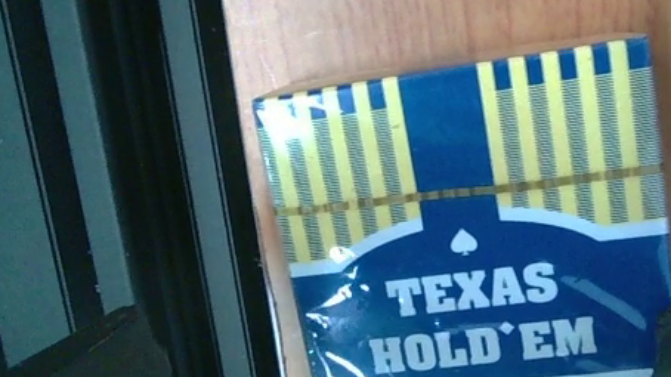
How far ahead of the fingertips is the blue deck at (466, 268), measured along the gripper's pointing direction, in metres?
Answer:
Roughly 0.007 metres.
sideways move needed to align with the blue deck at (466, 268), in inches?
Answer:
Something like 0.4 inches to the right.
